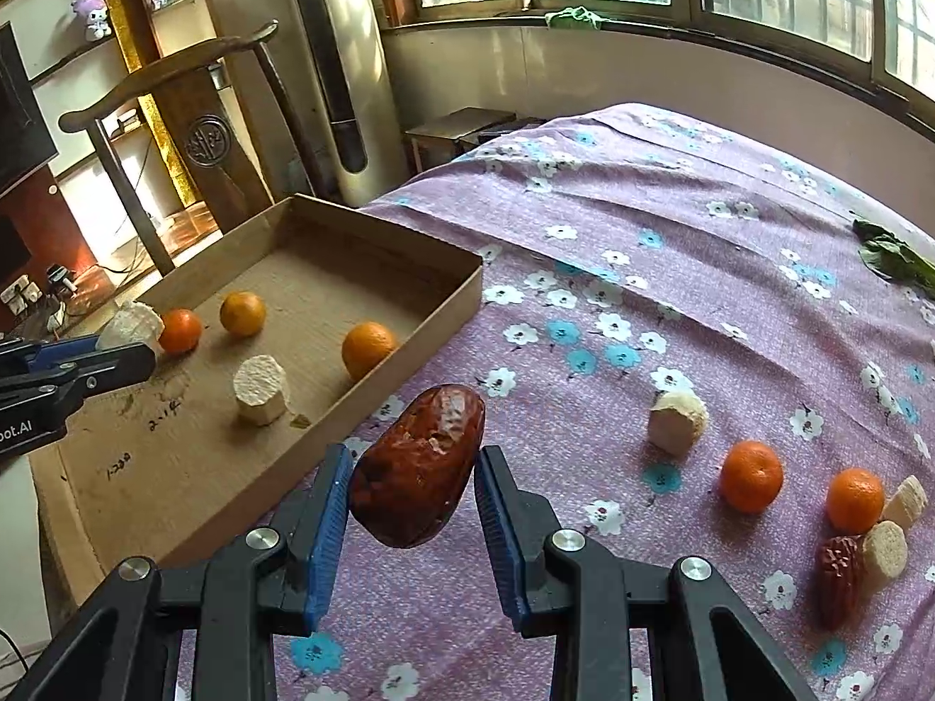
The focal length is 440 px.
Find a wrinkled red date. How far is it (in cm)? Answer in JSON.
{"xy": [409, 479], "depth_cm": 10.3}
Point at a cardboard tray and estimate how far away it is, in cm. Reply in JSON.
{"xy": [158, 469], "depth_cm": 22.5}
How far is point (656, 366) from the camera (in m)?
0.23
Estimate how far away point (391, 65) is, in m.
1.80
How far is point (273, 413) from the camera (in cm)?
23.8
